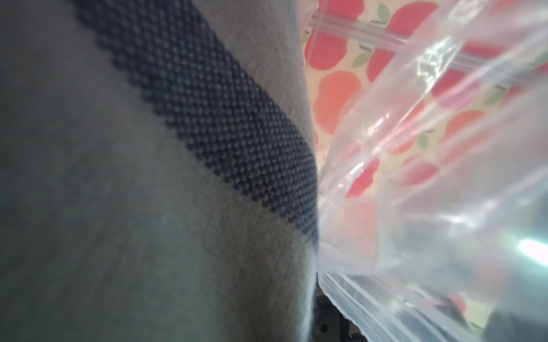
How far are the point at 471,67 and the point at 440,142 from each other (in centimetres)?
21.3

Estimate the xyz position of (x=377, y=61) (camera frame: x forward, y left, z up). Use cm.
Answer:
(57.7, -32.1, 30.1)

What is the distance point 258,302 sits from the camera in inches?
3.21

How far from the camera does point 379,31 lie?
54.6cm

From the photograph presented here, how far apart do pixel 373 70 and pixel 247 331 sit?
0.69 meters

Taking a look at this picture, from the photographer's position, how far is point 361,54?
579 mm

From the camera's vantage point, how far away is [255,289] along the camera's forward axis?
8.2 cm

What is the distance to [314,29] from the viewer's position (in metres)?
0.58

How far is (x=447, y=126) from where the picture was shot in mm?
596

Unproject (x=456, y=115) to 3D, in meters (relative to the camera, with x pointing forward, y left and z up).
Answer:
(0.589, -0.572, 0.153)

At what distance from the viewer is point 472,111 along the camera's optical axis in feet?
1.92

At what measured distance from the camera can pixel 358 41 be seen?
575mm
